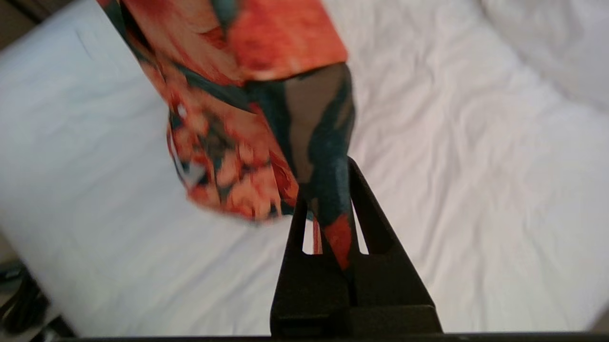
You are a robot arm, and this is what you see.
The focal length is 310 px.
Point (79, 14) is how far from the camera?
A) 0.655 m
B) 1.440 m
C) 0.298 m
A

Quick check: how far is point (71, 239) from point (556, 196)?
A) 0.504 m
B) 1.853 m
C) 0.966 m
C

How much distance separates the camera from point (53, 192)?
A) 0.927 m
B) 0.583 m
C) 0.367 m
B

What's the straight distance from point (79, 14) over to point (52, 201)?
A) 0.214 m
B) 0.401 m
B

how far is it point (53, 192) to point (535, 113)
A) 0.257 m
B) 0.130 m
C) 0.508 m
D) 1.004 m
D

